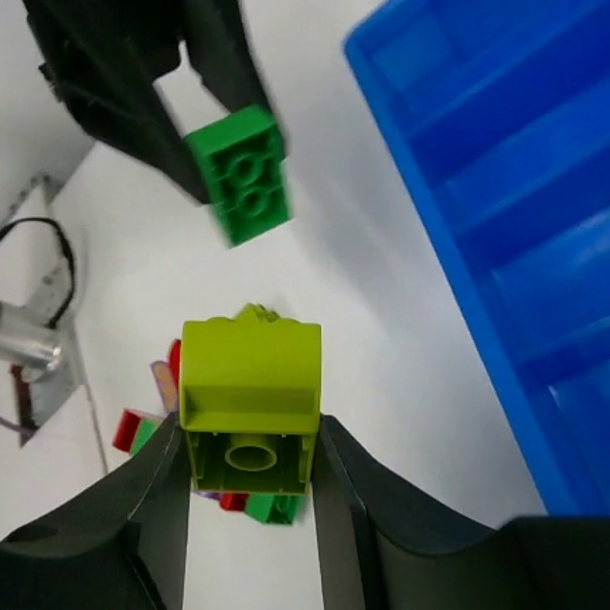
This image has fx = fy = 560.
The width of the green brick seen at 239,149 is 3.1 cm.
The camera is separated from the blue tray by 35.9 cm.
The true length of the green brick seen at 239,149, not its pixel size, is 5.0 cm.
